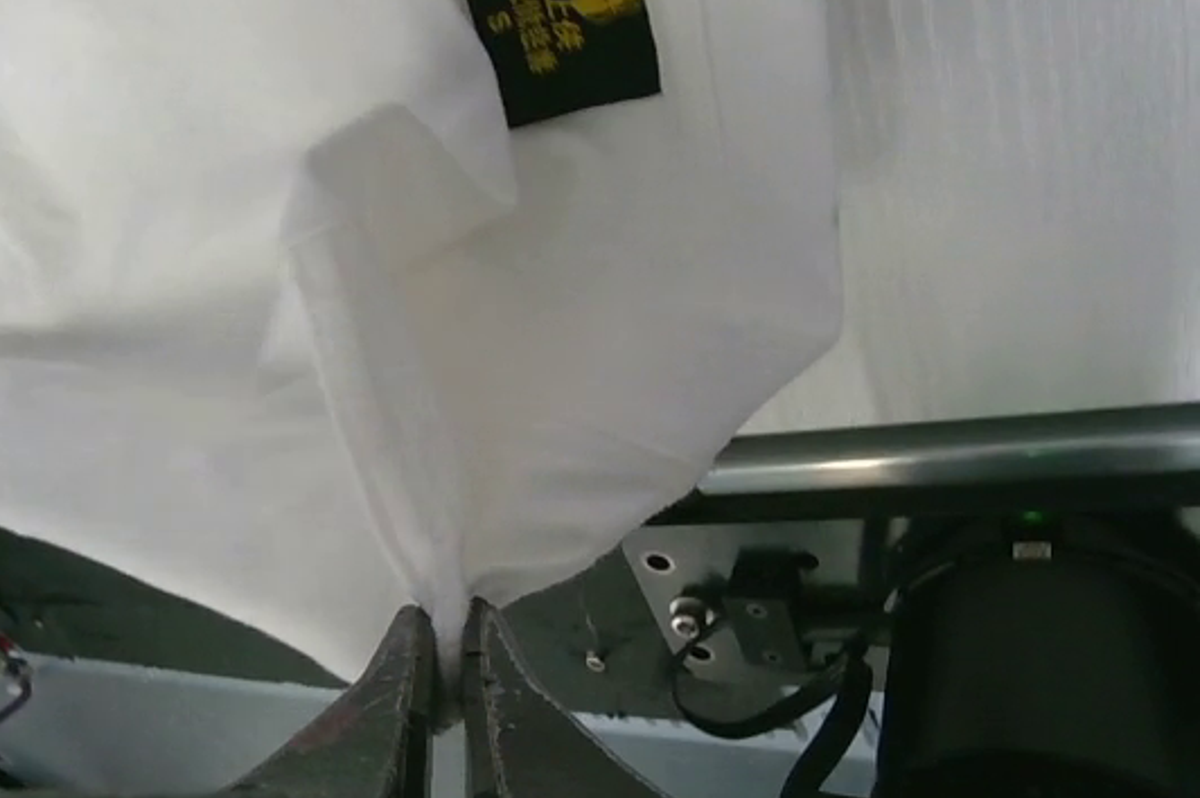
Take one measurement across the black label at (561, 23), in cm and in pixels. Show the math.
Physical span: about 3.1 cm
Edges: (482, 41), (645, 5)
Span in the image = sqrt((645 - 482)^2 + (41 - 5)^2) = 167 px
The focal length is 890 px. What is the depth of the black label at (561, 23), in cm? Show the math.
Distance from the camera = focal length * physical span / span in the image = 890 * 3.1 / 167 = 16.5 cm
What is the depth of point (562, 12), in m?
0.159
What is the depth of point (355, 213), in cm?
19.0
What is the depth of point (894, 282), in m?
0.174
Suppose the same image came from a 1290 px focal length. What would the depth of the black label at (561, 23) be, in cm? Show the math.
Distance from the camera = focal length * physical span / span in the image = 1290 * 3.1 / 167 = 23.9 cm
